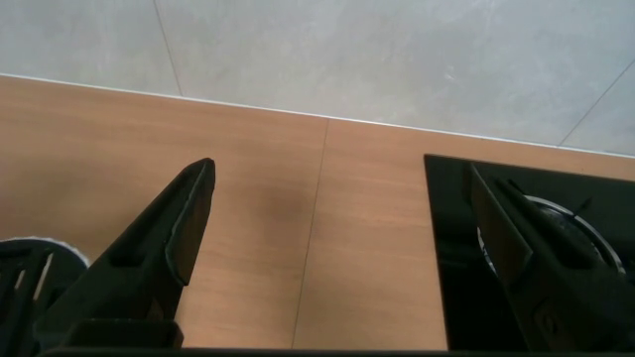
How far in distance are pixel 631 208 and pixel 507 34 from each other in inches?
15.36

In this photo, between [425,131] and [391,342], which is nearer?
[391,342]

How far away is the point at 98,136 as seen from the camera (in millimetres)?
637

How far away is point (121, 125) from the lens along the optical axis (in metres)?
0.661

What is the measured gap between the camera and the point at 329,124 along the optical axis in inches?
26.32

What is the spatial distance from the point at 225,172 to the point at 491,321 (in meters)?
0.477

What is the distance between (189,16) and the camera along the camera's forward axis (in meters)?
0.554

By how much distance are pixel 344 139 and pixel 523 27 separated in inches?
13.76

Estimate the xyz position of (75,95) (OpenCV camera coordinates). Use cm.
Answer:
(-52.7, -18.1, 70.6)

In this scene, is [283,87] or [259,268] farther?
[283,87]

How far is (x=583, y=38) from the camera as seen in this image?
0.514m

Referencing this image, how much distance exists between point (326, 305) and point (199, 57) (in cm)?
49.8

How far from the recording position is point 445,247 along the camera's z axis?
0.506m

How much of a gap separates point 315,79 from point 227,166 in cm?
23.3

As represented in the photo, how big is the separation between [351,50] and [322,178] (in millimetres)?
234

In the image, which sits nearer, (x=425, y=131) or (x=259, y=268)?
(x=259, y=268)

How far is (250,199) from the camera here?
0.549 metres

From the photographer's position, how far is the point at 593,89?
0.581m

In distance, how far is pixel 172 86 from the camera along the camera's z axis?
2.231 feet

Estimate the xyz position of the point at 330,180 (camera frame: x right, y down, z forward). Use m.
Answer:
(0.027, 0.006, 0.590)

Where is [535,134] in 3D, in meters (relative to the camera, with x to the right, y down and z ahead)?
(0.456, -0.090, 0.669)
